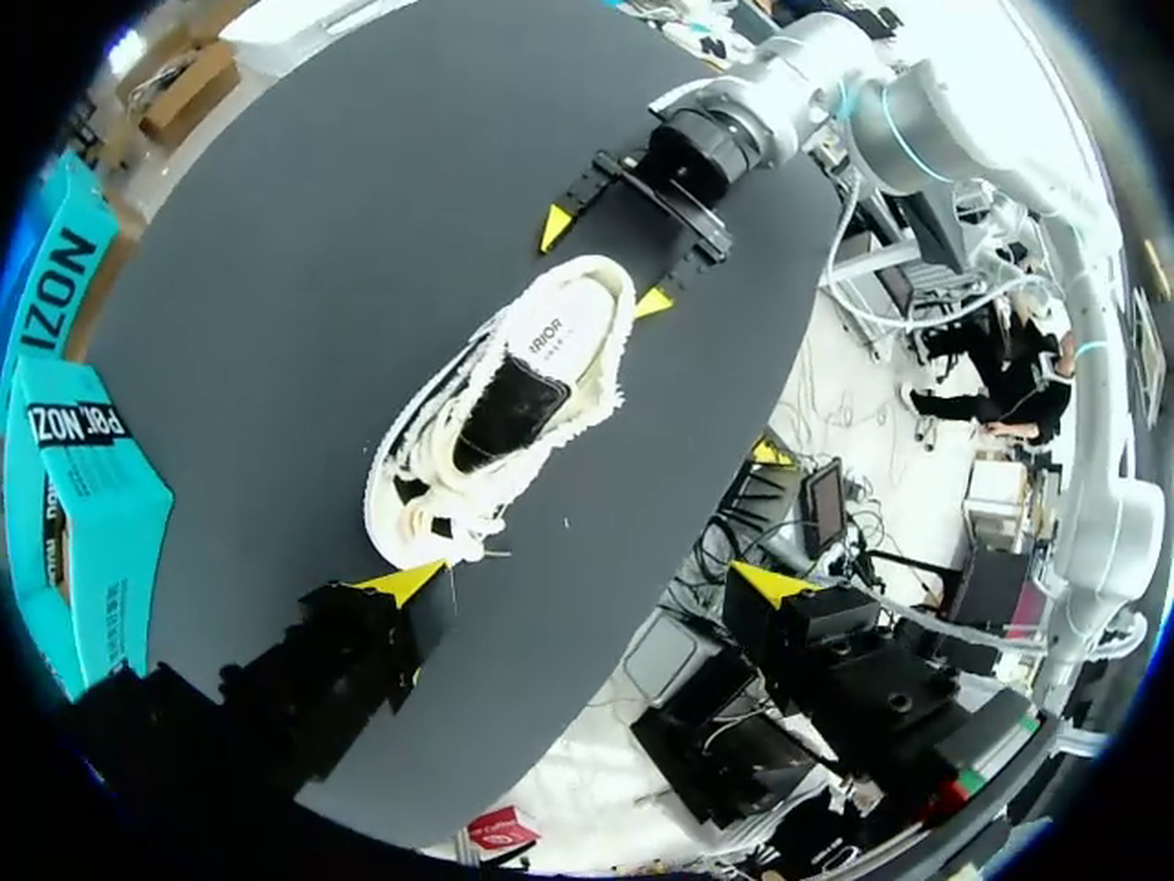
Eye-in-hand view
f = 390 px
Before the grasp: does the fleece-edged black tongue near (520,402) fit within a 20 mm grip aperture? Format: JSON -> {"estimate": false}
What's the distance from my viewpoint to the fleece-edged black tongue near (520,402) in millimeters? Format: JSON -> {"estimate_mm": 197}
